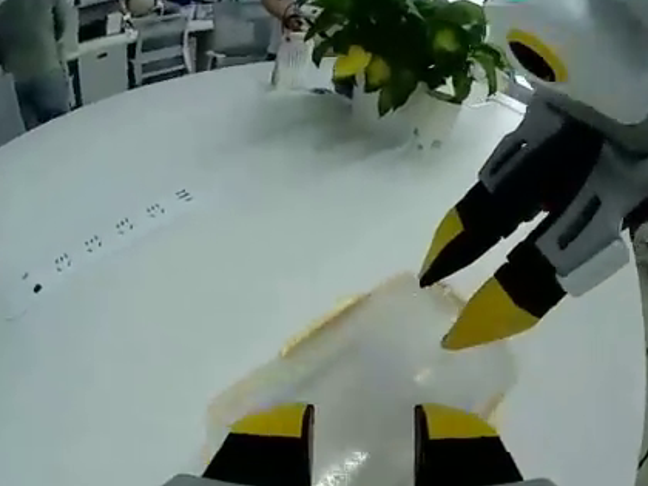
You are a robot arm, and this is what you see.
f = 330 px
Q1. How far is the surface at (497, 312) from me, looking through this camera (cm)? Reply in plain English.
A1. The surface at (497, 312) is at a depth of 12.3 cm.

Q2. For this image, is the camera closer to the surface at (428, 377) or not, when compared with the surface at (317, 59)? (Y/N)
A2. Y

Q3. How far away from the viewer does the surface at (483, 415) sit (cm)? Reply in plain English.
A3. The distance between the lens and the surface at (483, 415) is 21.0 cm.

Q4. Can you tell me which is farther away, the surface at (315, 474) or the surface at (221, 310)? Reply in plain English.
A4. Between the surface at (221, 310) and the surface at (315, 474), the one that lies farther from the camera is the surface at (221, 310).

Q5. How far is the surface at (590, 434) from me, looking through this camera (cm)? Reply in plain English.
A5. The surface at (590, 434) is at a depth of 18.7 cm.

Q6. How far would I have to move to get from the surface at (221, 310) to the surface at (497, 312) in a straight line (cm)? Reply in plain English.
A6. A string stretched from the surface at (221, 310) to the surface at (497, 312) would measure 21.3 cm.

